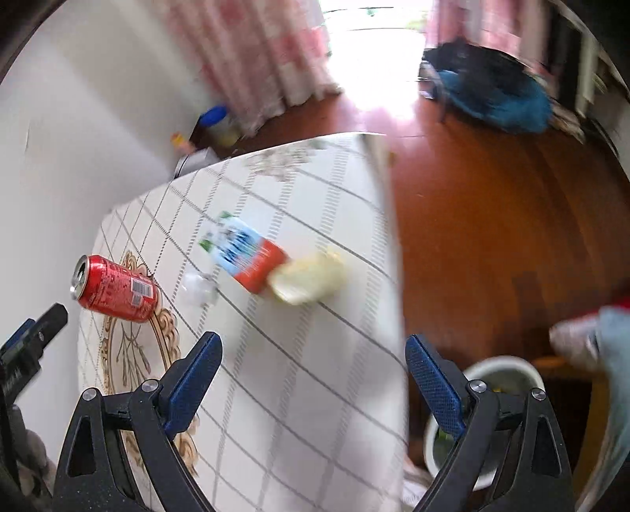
point x=393, y=447 camera depth ... 161 millimetres
measured depth of point x=260, y=288 ... 227 millimetres
point x=349, y=453 distance from viewpoint ... 166 millimetres
camera-nearest of point x=502, y=380 and point x=321, y=185 ... point x=321, y=185
distance between point x=260, y=288 and point x=150, y=356 ... 184 millimetres
point x=150, y=356 distance from lens ... 243 millimetres
measured depth of point x=250, y=435 ... 190 millimetres
